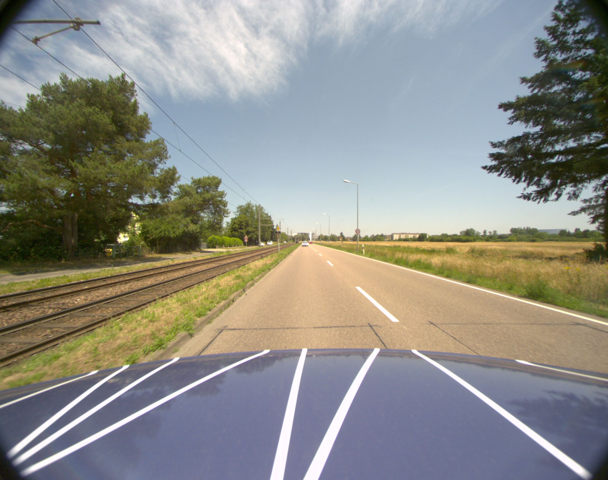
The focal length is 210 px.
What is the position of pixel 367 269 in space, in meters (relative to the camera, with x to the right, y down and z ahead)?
(3.45, 1.50, 11.89)

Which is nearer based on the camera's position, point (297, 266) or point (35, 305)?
point (35, 305)

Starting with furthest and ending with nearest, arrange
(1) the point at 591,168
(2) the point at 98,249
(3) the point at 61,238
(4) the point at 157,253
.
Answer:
(4) the point at 157,253, (2) the point at 98,249, (3) the point at 61,238, (1) the point at 591,168

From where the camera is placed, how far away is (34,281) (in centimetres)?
1062

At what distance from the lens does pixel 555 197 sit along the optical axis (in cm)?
1692

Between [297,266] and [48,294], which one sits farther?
[297,266]

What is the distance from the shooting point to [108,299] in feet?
23.9

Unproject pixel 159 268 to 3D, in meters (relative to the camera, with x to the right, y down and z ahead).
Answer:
(-10.38, 1.83, 15.24)

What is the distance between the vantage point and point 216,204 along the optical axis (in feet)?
112

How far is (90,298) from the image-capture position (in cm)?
743

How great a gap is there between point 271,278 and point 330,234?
46.7 metres

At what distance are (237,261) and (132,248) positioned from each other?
15439mm

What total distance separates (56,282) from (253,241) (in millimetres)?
68205

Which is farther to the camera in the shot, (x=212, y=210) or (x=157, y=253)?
(x=212, y=210)

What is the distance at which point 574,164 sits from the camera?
12.9m

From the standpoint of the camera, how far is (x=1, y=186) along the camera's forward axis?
11421 millimetres

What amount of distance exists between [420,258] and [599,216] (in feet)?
39.8

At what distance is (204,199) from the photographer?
3262cm

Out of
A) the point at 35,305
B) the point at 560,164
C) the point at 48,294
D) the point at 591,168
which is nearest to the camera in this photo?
the point at 35,305

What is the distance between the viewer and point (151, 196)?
17310mm

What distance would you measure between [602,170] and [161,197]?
29.1m

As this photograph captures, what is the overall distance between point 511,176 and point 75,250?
36.9m

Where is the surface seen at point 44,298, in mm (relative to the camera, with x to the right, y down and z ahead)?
(-9223, 1981, 7543)
